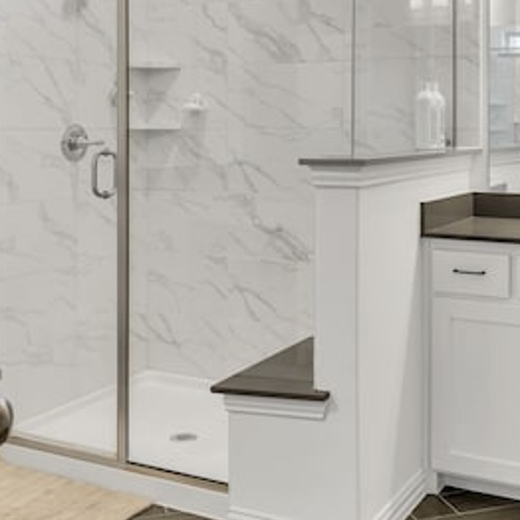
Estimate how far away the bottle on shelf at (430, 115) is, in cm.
339.5
